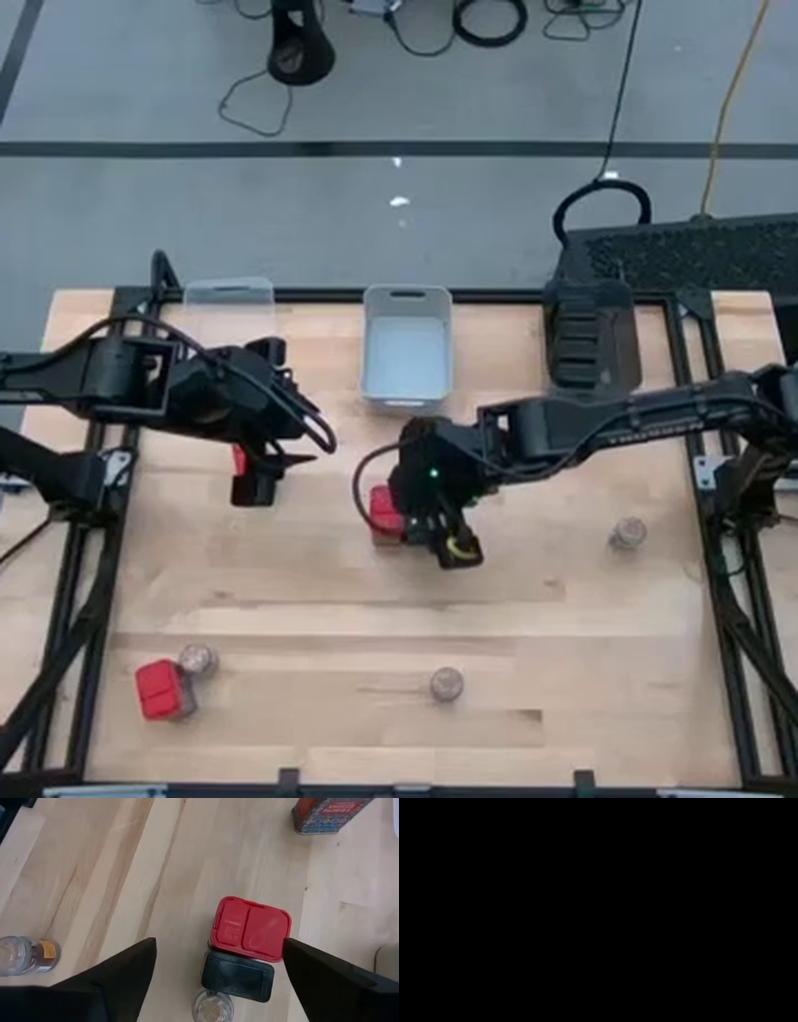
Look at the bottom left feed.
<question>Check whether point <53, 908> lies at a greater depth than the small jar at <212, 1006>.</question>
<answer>yep</answer>
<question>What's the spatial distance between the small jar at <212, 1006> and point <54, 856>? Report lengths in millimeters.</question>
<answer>280 mm</answer>
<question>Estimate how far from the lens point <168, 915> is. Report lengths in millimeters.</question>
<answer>257 mm</answer>
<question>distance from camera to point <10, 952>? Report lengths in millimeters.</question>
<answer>192 mm</answer>
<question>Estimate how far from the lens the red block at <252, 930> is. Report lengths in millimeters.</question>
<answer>173 mm</answer>
